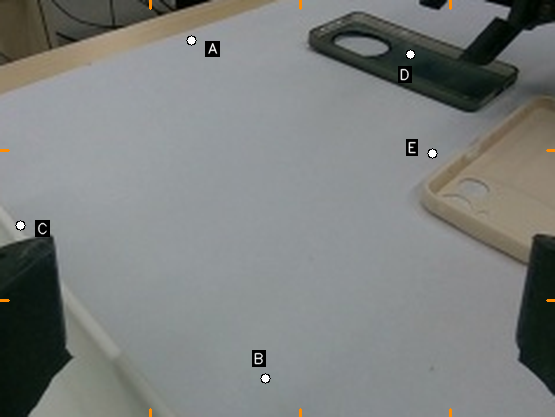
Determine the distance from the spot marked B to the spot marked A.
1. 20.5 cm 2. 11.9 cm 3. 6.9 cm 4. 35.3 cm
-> 4
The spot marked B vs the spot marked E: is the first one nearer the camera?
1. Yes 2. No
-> 1
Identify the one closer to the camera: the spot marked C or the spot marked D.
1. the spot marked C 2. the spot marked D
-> 1
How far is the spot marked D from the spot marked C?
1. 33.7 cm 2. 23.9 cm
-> 1
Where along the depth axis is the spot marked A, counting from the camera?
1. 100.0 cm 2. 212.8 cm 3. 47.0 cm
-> 3
